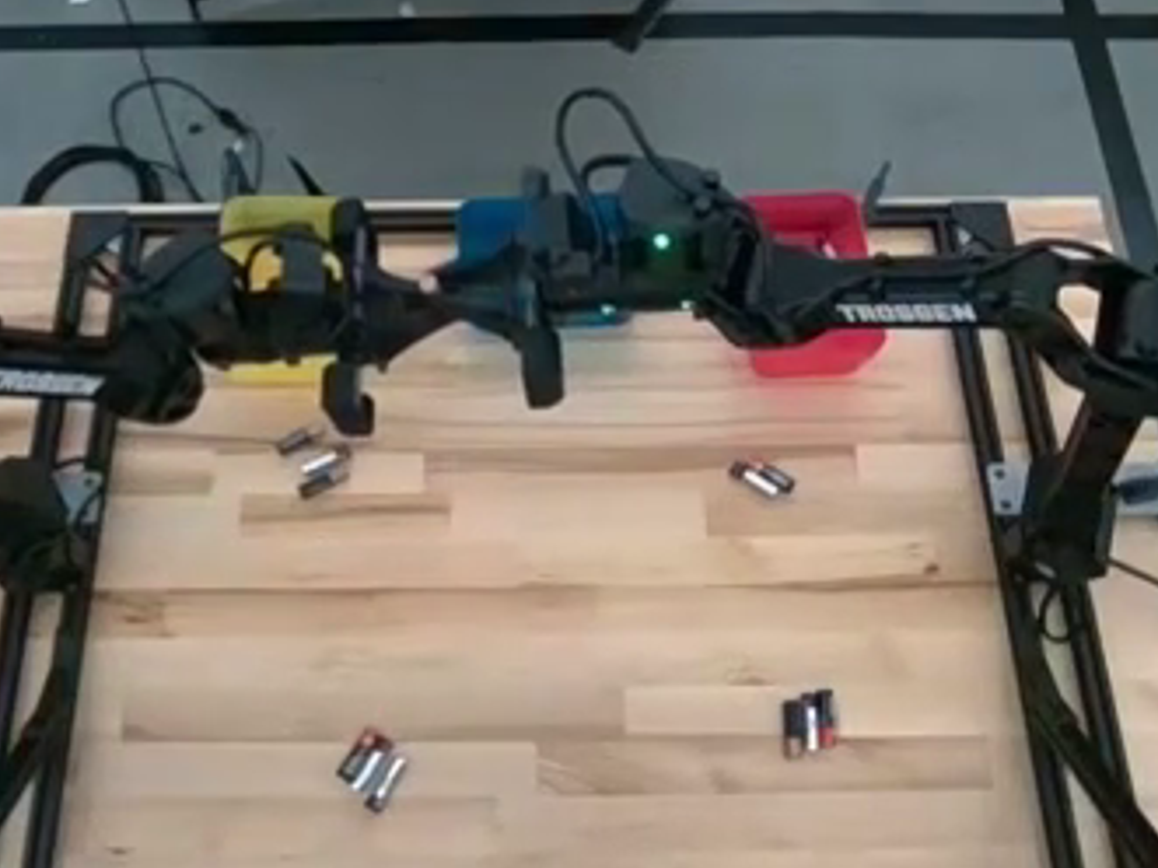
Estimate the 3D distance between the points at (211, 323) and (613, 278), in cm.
29.6
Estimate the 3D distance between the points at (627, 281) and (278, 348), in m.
0.275
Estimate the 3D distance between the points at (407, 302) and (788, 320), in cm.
29.6
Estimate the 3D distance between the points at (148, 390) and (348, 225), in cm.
19.7
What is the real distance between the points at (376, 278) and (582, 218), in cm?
17.2
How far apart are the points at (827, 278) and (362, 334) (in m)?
0.339
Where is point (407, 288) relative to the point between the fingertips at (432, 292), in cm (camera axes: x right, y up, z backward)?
-2.0, 0.4, -1.1
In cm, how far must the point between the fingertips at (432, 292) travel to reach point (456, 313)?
2.8
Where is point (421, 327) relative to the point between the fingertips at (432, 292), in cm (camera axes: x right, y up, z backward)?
-0.9, -2.6, -0.8
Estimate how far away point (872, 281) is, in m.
0.757
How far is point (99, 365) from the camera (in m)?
0.809
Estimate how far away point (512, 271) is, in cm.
86.4
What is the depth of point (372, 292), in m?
0.871
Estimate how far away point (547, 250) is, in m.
0.768
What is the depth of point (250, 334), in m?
0.858
